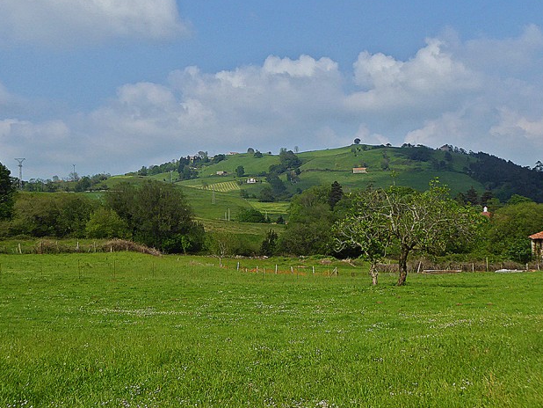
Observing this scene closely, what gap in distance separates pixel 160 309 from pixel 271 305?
21.3 ft

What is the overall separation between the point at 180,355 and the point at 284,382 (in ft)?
12.4

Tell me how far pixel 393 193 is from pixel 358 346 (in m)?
26.4

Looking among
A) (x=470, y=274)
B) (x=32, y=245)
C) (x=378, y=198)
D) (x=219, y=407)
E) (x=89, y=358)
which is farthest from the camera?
(x=32, y=245)

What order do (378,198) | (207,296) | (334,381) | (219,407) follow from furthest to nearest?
1. (378,198)
2. (207,296)
3. (334,381)
4. (219,407)

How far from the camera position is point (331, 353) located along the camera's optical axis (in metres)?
12.5

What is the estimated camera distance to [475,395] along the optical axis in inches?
333

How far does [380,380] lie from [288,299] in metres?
20.3

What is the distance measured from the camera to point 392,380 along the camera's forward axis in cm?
976

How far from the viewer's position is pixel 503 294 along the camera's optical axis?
27.3 m

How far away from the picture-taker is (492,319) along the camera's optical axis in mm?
16832

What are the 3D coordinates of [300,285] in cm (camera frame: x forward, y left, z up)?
(4094, -273, -759)

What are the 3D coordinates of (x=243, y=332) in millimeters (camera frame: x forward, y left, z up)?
(16615, 1036, -4866)

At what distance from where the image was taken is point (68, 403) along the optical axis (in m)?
8.54

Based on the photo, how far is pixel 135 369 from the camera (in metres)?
11.0

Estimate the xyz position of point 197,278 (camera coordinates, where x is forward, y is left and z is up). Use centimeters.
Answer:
(4762, 795, -806)

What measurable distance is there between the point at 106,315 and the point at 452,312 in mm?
16746

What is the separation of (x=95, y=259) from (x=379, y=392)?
5844cm

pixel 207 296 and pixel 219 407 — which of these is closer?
pixel 219 407

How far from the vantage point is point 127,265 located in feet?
185

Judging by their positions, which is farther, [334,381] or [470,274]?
[470,274]

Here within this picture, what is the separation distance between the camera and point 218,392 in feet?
30.3

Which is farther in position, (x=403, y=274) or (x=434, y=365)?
(x=403, y=274)
